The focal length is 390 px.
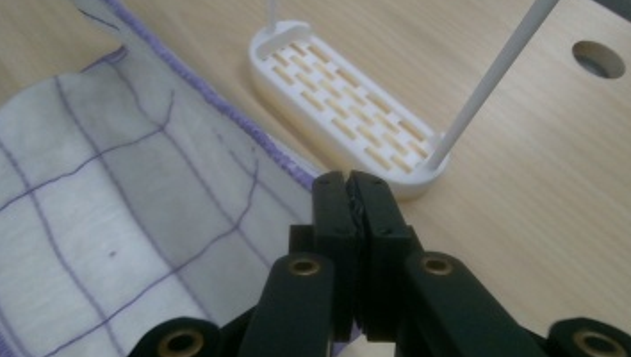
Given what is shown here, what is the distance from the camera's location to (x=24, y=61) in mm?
274

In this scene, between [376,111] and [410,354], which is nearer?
[410,354]

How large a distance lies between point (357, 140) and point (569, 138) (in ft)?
0.571

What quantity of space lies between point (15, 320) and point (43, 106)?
141 mm

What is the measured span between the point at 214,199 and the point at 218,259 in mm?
39

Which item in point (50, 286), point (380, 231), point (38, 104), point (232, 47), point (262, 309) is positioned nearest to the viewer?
point (262, 309)

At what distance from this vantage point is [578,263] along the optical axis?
25.0cm

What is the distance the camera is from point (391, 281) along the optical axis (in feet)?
0.258

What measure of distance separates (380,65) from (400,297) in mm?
271

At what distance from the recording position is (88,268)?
21.2cm

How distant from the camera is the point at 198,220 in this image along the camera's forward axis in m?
0.233

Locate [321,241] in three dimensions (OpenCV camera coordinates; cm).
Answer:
(0.1, 1.3, 7.9)

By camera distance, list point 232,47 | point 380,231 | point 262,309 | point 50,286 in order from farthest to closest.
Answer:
point 232,47 > point 50,286 > point 380,231 > point 262,309

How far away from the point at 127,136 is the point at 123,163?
21 mm

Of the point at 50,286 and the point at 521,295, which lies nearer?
the point at 50,286

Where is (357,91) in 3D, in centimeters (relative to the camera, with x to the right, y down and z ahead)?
(3.1, -6.3, 28.5)

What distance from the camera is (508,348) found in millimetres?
52

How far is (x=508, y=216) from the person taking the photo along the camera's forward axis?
0.856 feet

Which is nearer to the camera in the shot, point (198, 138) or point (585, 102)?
point (198, 138)

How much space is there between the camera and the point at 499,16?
0.370 meters

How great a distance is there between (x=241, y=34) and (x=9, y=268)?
0.227 metres

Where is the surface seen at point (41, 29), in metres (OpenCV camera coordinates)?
(-0.211, -0.115, 0.292)

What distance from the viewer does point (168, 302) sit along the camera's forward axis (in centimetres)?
20.9
